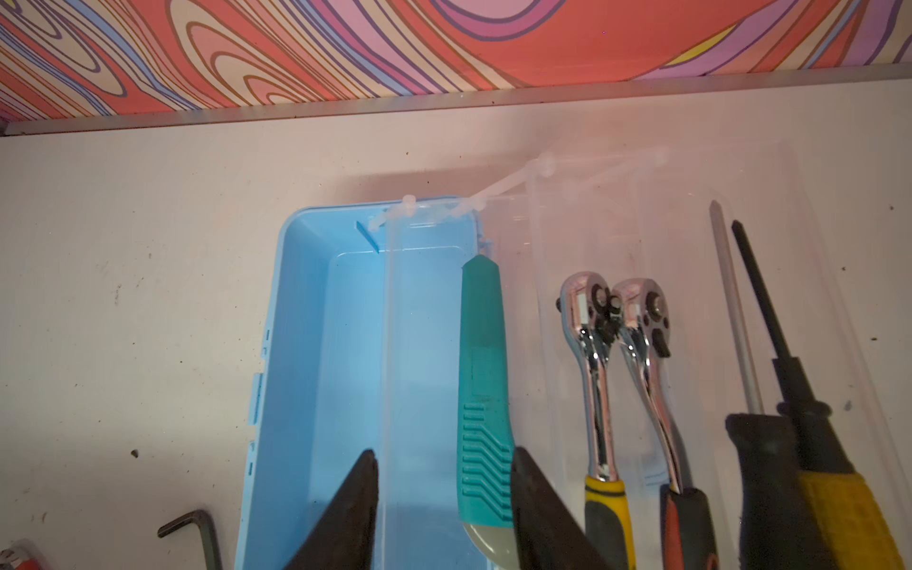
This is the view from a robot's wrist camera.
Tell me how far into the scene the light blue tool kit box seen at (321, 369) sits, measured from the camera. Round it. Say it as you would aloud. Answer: twenty-nine centimetres
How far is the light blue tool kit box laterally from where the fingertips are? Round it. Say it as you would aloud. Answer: left ten centimetres
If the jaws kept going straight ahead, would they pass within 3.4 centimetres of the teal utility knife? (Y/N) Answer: N
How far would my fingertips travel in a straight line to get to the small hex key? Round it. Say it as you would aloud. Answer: twenty-nine centimetres
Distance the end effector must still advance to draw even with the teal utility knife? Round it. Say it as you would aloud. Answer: seven centimetres
